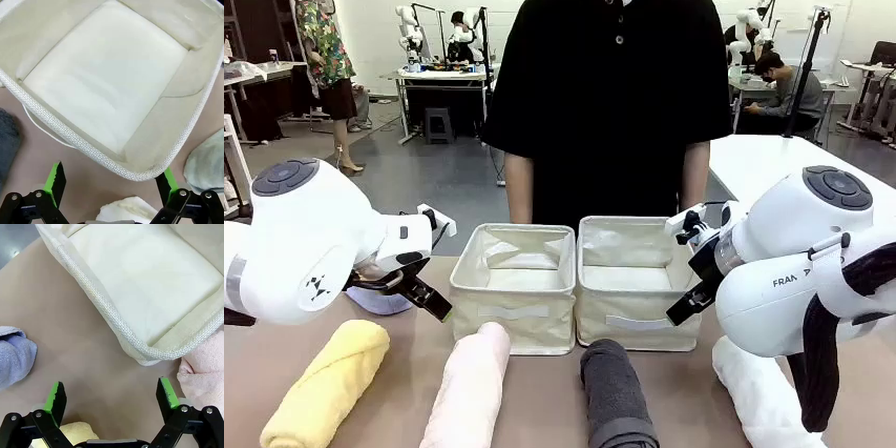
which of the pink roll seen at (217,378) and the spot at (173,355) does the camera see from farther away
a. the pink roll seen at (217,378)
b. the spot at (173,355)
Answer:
a
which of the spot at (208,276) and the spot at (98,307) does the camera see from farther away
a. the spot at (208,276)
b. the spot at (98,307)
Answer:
a
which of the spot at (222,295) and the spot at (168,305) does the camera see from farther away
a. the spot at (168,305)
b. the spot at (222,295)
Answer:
a
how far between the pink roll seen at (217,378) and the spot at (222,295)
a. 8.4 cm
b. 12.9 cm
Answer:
a
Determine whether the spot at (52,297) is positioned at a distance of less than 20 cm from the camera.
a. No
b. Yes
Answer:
a
